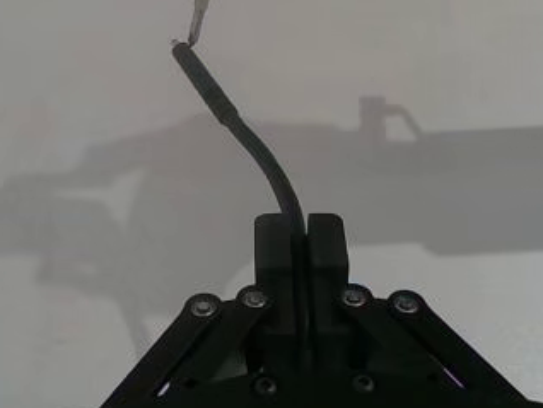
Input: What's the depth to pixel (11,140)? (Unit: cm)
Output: 35.6cm
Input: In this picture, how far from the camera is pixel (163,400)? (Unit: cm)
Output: 11.7cm
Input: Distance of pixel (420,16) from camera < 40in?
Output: Yes
